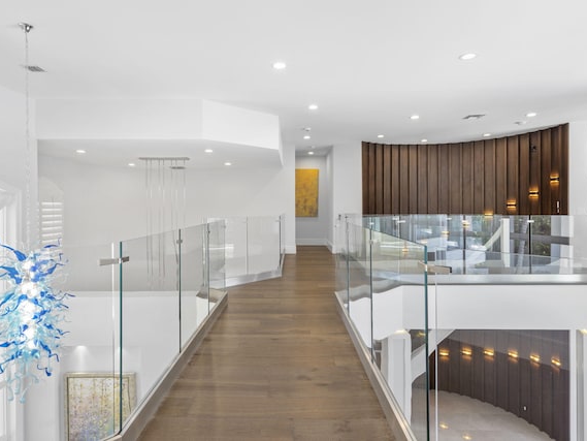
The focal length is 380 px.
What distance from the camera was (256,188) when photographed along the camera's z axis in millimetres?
10786

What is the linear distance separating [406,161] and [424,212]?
162cm

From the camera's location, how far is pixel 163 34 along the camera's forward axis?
3.80 m

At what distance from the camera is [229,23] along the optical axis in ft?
11.8

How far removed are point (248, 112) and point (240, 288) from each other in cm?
309

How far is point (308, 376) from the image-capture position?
3172 mm

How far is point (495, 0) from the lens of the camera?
333cm

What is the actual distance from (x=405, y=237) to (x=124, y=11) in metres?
6.76

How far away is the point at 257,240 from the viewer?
724cm

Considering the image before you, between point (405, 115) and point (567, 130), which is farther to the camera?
point (567, 130)

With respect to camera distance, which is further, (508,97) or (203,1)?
(508,97)

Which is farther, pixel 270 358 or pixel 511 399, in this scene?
pixel 511 399

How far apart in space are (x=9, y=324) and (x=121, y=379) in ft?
9.68

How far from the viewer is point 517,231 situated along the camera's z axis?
744cm

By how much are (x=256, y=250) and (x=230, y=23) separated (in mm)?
4327

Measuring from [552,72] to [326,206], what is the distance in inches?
301

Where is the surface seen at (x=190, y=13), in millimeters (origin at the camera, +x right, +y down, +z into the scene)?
(-944, -1884, 3418)

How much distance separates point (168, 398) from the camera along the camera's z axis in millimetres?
2804

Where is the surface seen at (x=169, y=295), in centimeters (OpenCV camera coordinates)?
(-112, 68, 337)

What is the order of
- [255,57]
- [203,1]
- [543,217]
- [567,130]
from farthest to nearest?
[567,130] → [543,217] → [255,57] → [203,1]

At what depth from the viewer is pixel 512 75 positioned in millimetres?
5325

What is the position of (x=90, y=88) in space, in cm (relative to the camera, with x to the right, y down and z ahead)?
(-293, -190, 533)

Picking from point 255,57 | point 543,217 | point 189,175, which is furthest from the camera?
point 189,175
